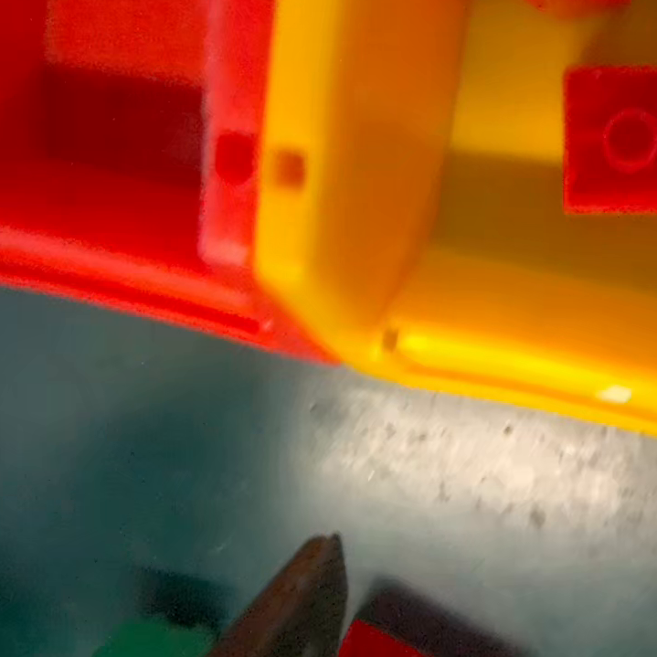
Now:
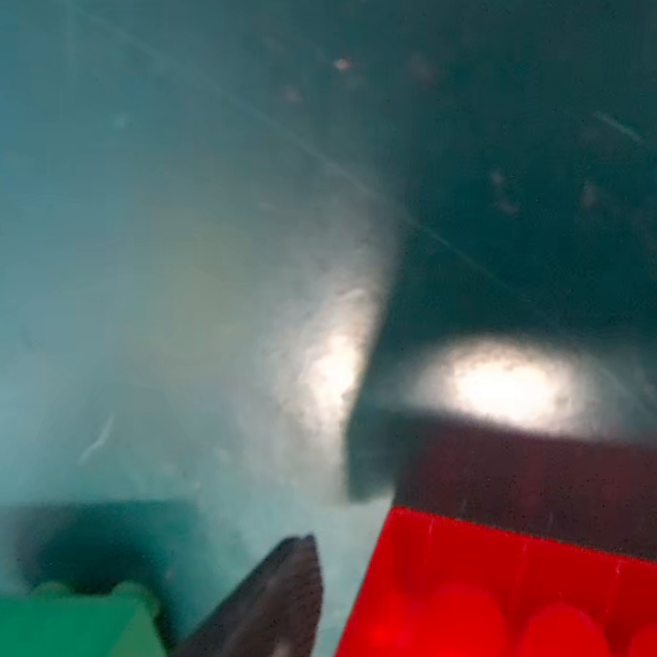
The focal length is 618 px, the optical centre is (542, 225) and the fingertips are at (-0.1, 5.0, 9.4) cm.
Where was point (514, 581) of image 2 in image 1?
out of view
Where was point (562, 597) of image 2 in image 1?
out of view
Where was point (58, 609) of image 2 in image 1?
[169, 631]
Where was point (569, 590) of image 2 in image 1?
out of view
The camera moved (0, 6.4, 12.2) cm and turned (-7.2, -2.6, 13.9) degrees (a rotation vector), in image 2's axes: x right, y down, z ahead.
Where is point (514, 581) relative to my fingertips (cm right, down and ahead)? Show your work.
Same point in image 1: out of view, so can't triangulate
Estimated depth ≈ 9.7 cm
Right of the camera ≈ -0.5 cm
Down from the camera ≈ 5.3 cm
From the fingertips = (right, down, depth) - fingertips = (-0.5, 5.3, 9.7) - (-0.1, 5.0, 9.4) = (-0.4, 0.3, 0.3) cm
Between the fingers? yes
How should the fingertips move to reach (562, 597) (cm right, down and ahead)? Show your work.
Same point in image 1: out of view, so can't triangulate
Estimated depth ≈ 9.7 cm
Right of the camera ≈ 0.3 cm
Down from the camera ≈ 5.5 cm
From the fingertips = (right, down, depth) - fingertips = (0.3, 5.5, 9.7) - (-0.1, 5.0, 9.4) = (0.4, 0.5, 0.3) cm
Between the fingers? yes
